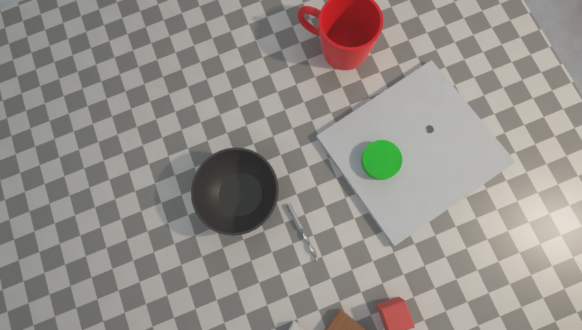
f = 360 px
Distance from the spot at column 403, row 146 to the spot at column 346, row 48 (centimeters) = 15
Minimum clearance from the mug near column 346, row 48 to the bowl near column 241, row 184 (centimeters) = 16
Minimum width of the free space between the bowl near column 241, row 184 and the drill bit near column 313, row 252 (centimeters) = 2
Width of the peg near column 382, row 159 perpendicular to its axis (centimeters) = 5
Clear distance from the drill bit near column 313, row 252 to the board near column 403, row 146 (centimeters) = 8
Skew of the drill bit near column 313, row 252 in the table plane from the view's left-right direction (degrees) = 62
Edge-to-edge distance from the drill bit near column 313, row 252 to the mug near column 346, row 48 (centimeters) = 20
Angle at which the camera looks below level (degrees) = 78
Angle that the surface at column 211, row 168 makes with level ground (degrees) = 66
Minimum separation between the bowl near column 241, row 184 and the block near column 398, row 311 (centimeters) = 17
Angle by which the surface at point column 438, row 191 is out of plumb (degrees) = 90
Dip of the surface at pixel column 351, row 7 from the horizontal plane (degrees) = 84
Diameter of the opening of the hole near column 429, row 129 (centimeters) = 1
